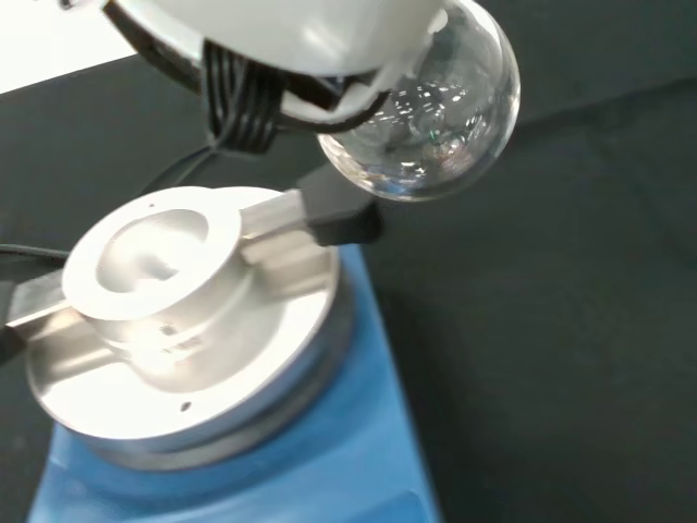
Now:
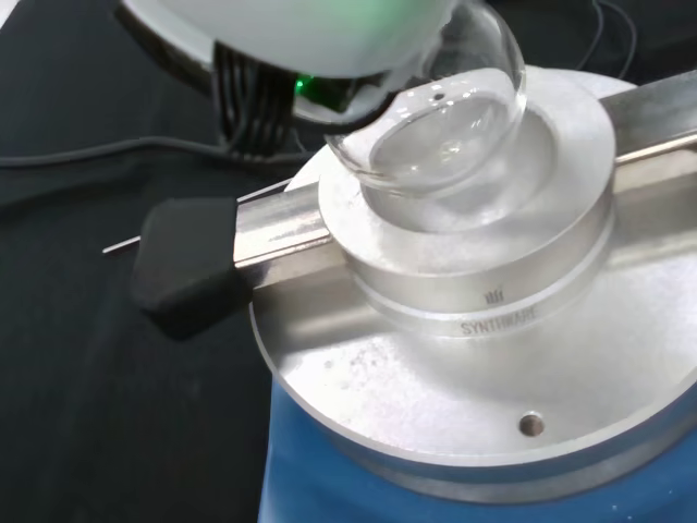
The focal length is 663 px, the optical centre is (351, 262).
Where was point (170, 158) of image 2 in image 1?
[16, 260]
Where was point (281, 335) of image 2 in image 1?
[46, 371]
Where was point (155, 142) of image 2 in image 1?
[3, 247]
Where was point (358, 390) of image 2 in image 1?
[90, 401]
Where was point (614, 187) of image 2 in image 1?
[248, 258]
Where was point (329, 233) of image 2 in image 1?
[70, 298]
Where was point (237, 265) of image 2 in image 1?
[9, 324]
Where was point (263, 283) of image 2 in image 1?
[33, 337]
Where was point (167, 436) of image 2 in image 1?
out of view
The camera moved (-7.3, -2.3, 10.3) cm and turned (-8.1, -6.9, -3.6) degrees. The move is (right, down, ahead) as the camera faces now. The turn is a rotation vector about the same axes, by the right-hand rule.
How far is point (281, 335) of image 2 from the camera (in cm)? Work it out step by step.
Match in image 1: (46, 371)
Lens distortion: small
With the camera's turn undone = (46, 371) rotated by (8.1, 6.9, 3.6) degrees = (138, 258)
Disparity in x = 138 − 281 = -143 px
Pixels from centre = 138 − 351 = -213 px
Depth = (focal length × move right − pixels from centre × move ahead) / disparity = (663 × (-7.3) − (-213) × 10.3) / (-143) = (-4839.9 − (-2193.9)) / (-143) = -2646 / (-143) = 18.5 cm
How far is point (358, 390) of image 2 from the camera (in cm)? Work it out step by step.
Match in image 1: (90, 401)
Lens distortion: small
With the camera's turn undone = (90, 401) rotated by (8.1, 6.9, 3.6) degrees = (177, 289)
Disparity in x = 177 − 358 = -181 px
Pixels from centre = 177 − 351 = -174 px
Depth = (focal length × move right − pixels from centre × move ahead) / disparity = (663 × (-7.3) − (-174) × 10.3) / (-181) = (-4839.9 − (-1792.2)) / (-181) = -3047.7 / (-181) = 16.8 cm
